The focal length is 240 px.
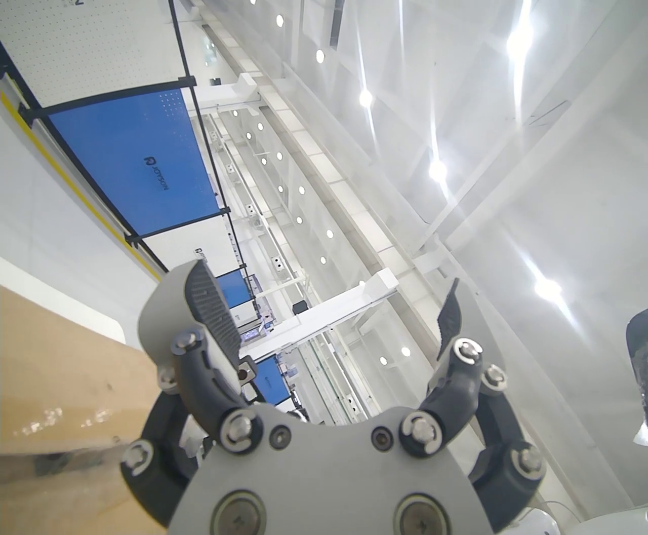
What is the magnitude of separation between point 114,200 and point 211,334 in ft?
9.504

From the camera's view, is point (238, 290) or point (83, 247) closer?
point (83, 247)

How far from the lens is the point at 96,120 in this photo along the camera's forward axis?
1602 millimetres

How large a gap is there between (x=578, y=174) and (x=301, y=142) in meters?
5.695

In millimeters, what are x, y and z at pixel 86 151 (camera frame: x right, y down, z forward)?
(-1878, -886, 1722)

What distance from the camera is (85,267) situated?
1.634 m

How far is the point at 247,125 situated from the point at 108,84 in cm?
727.0

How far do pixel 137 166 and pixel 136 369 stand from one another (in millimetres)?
2445

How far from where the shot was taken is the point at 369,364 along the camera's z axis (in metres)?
6.770

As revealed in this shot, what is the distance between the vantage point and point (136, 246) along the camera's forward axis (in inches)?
103.16

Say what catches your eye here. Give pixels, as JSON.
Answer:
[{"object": "box", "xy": [51, 365]}]

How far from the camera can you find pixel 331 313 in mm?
5476

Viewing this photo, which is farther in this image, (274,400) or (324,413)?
(324,413)

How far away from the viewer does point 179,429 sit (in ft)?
0.241

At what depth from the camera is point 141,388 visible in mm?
259

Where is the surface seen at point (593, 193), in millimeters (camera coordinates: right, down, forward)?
(2918, -817, 2461)

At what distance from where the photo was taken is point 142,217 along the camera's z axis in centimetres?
239.2

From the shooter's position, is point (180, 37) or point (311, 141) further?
point (311, 141)
